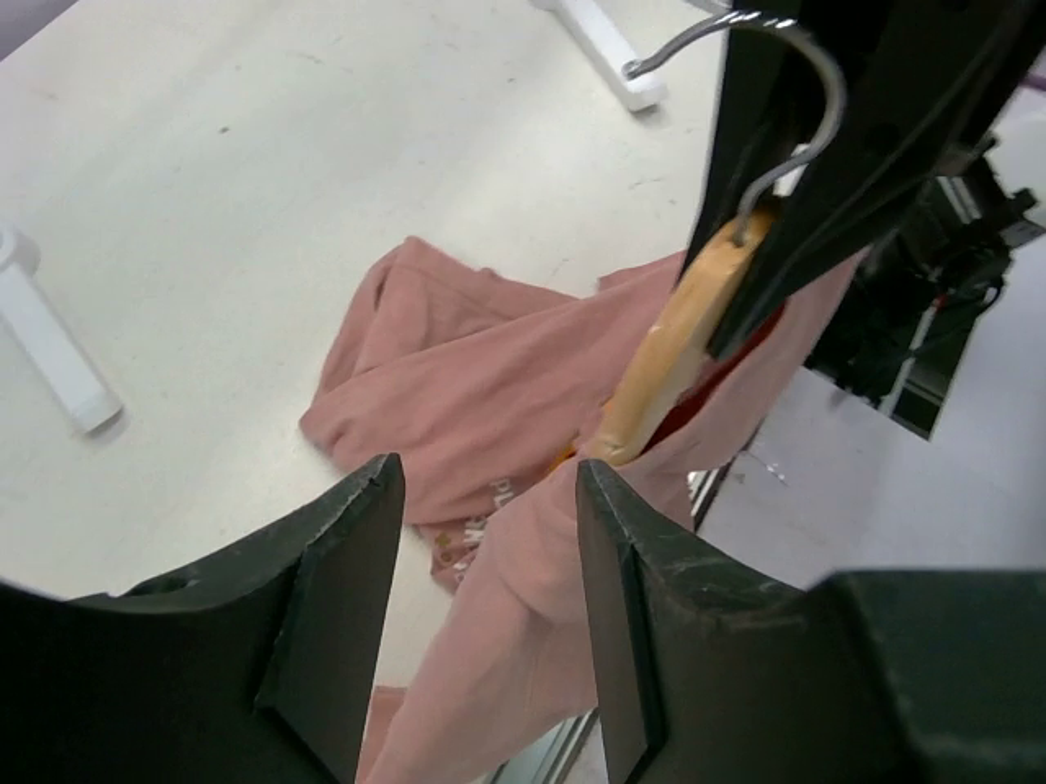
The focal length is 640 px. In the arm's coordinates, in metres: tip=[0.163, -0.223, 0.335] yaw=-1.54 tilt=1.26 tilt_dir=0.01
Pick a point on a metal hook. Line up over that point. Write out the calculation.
Metal hook: pixel (782, 28)
Going straight down, the gripper lands at: (482, 536)
Error right in the image: about 0.066 m
Error up in the image: about 0.097 m
Image right, in the arm's axes = (cos(yaw), sin(yaw)) = (cos(-1.54), sin(-1.54)) = (0.031, -1.000)
Image up, in the arm's axes = (-sin(yaw), cos(yaw)) = (1.000, 0.031)
Move = error right * image right + error up * image up = 0.066 * (0.031, -1.000) + 0.097 * (1.000, 0.031) = (0.099, -0.063) m
New position = tip + move = (0.163, -0.223) + (0.099, -0.063) = (0.262, -0.286) m
Length of the move = sqrt(0.099^2 + (-0.063)^2) = 0.117 m
Lined up already (within 0.02 m)? 0.117 >= 0.02, so no
